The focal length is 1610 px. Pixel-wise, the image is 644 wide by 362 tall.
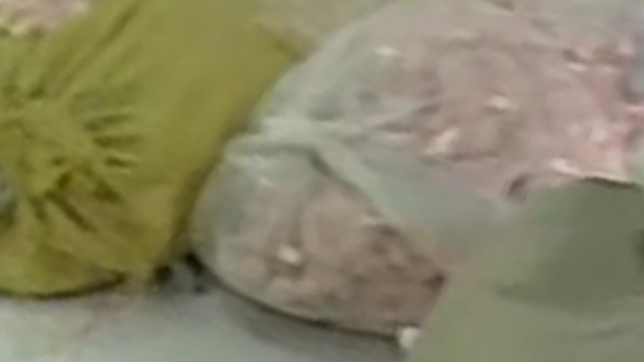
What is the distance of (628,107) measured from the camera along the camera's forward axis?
1918 mm

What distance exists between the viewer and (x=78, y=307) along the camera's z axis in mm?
1762

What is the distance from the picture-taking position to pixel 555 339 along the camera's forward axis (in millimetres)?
1007

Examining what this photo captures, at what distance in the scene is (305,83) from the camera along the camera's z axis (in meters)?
1.682

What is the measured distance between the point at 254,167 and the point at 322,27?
0.470 meters

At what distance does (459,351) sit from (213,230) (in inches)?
26.58

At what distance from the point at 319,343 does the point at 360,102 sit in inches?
10.56

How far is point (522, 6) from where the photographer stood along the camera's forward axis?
2.024 meters

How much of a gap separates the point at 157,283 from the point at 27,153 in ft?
0.691

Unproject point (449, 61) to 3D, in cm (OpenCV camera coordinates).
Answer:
(13.0, -12.2, 165.4)

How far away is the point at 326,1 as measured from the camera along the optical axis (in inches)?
82.35

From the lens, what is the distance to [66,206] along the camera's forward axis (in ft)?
5.506

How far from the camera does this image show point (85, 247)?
5.534 ft

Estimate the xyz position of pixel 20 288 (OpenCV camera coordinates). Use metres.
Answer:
(-0.342, 0.122, 1.812)

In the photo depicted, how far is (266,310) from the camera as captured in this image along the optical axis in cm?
173.0

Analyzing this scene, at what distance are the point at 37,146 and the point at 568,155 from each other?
0.558m

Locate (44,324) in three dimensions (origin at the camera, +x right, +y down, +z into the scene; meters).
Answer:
(-0.306, 0.158, 1.765)

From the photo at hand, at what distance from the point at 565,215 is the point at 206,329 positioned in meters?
0.713
